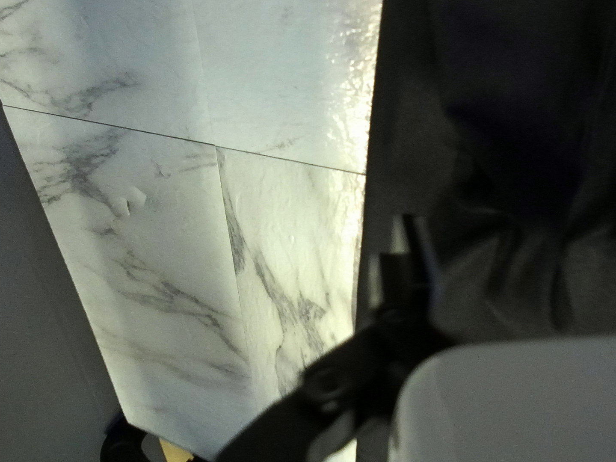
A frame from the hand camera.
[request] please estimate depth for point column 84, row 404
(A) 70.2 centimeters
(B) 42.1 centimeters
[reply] (B) 42.1 centimeters
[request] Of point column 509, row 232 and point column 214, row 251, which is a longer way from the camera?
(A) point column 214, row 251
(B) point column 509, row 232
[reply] (A) point column 214, row 251
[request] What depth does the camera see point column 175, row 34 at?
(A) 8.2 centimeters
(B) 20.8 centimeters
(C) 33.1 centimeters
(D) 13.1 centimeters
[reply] (B) 20.8 centimeters
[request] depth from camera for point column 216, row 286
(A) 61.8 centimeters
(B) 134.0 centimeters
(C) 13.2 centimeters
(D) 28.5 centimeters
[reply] (D) 28.5 centimeters
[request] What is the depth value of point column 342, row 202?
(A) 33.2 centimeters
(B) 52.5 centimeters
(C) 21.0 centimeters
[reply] (C) 21.0 centimeters
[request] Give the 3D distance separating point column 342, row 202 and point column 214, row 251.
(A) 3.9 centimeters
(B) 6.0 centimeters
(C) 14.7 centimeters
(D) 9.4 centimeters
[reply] (D) 9.4 centimeters
